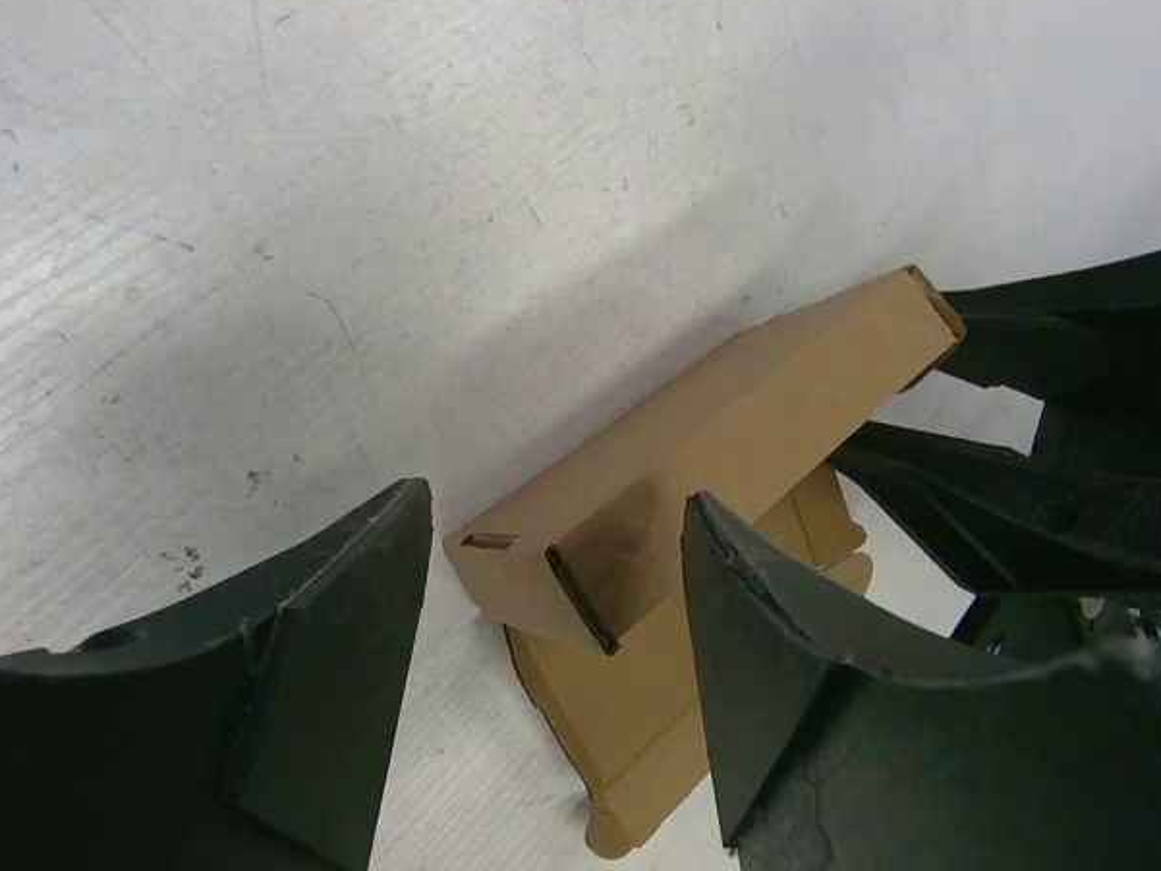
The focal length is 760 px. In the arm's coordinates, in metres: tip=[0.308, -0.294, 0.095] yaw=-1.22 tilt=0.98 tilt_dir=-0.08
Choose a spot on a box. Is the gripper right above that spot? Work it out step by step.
Box: pixel (572, 562)
Where the gripper would land: (417, 468)
Gap right in the image ≈ 0.007 m
Gap up in the image ≈ -0.013 m
Image right, in the arm's axes = (cos(yaw), sin(yaw)) = (cos(-1.22), sin(-1.22)) = (0.344, -0.939)
Image up, in the arm's axes = (-sin(yaw), cos(yaw)) = (0.939, 0.344)
Move = gap right × image right + gap up × image up = 0.007 × (0.344, -0.939) + (-0.013) × (0.939, 0.344) = (-0.010, -0.011) m
Target = tip + move = (0.308, -0.294) + (-0.010, -0.011) = (0.298, -0.305) m
Length of the move = √((-0.010)² + (-0.011)²) = 0.015 m
Lined up (within 0.02 m)? 0.015 < 0.02, so yes
